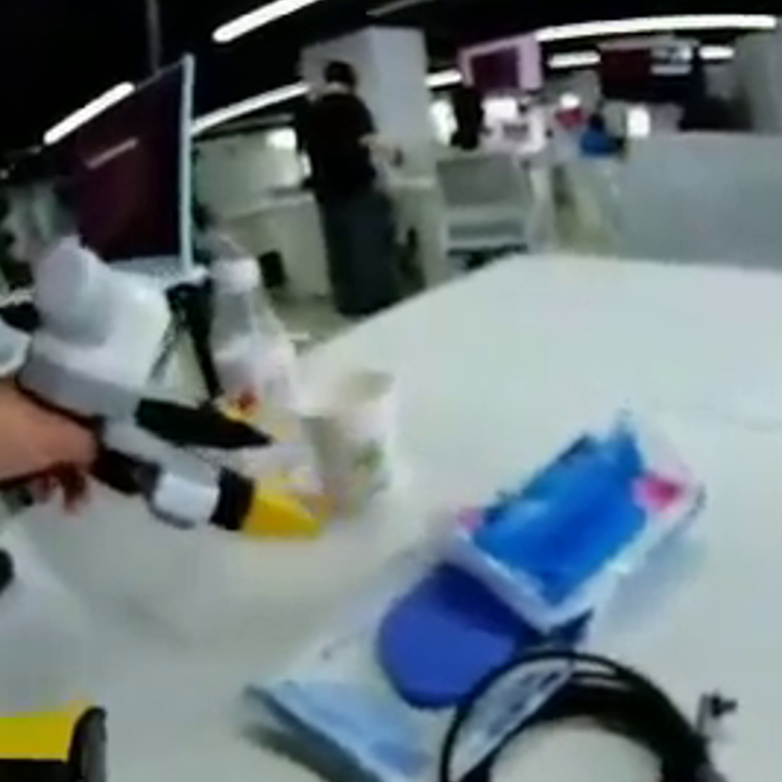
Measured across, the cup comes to 57 mm.
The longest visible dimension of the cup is 104 mm.
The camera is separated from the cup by 421 mm.
